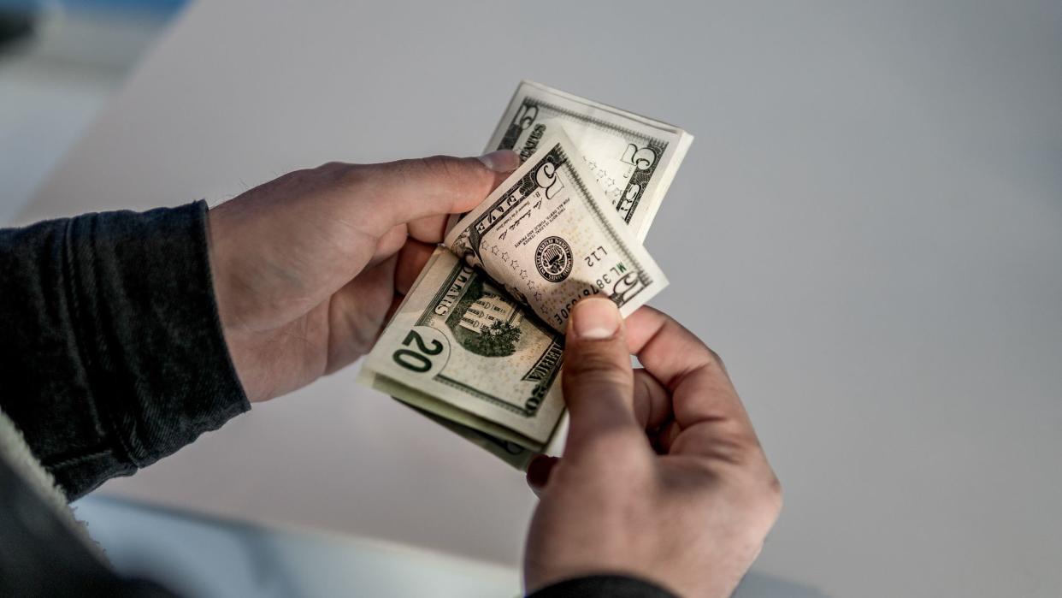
Say which is more distant from the camera: the surface at (241, 443) or the jacket cuff at (150, 328). Format: JSON
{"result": "surface at (241, 443)"}
Say which is more distant from the camera: the surface at (551, 197) or the surface at (379, 445). Format: JSON
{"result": "surface at (379, 445)"}
For this image, determine the depth of the surface at (604, 227). Use metres. Format: JSON
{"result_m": 0.399}
